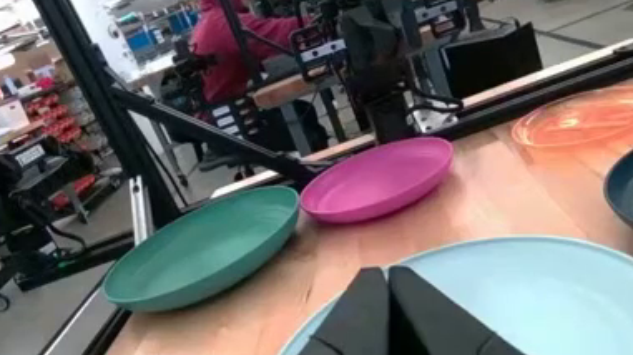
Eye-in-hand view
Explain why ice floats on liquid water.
Ice floats because it is less dense than liquid water.
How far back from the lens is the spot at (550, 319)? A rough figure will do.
34 centimetres
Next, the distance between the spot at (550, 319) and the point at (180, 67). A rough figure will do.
193 centimetres
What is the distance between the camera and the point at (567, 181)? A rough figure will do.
51 centimetres
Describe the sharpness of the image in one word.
Soft
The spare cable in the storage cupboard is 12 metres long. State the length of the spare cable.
12 metres
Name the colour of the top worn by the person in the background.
Dark red
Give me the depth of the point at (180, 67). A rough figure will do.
208 centimetres
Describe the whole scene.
Several round plates or shallow dishes in different colours sit on a light wooden tabletop, with dark gripper fingers at the bottom edge. Behind them is a black metal frame, and beyond it a workshop-like space with equipment, shelves and a person in a red top.
